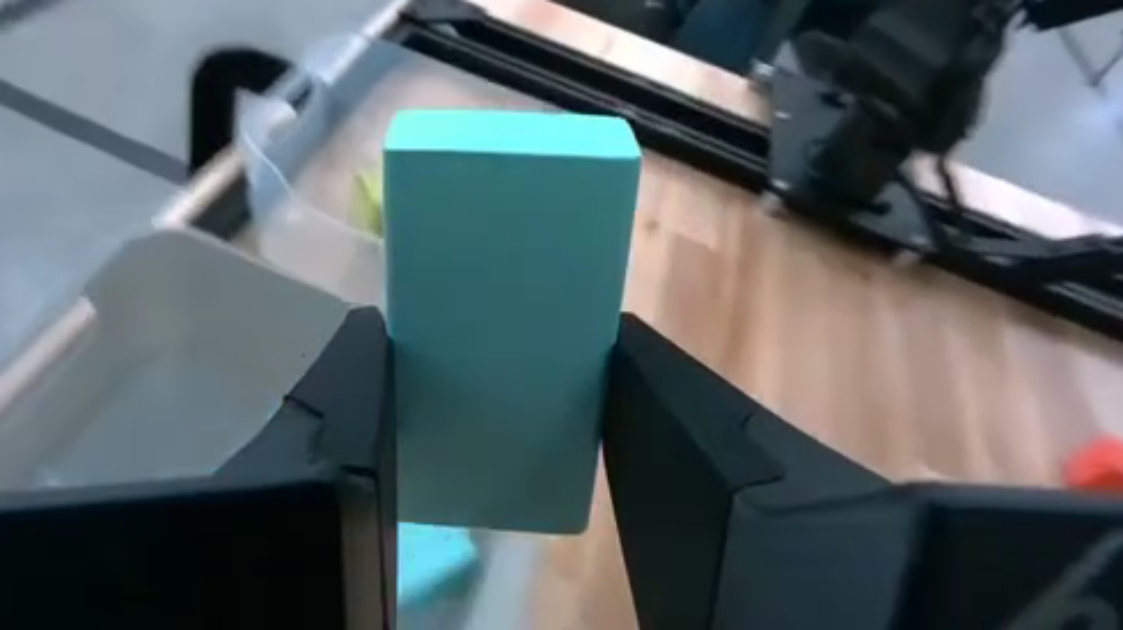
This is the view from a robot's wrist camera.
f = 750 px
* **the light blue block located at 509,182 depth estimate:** 3.4 in
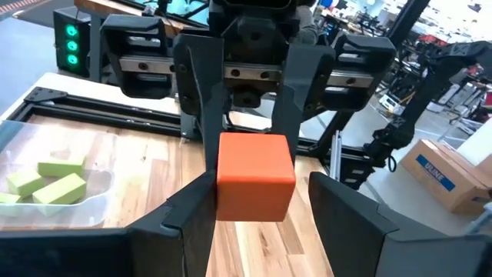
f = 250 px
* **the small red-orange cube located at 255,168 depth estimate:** 4.2 in
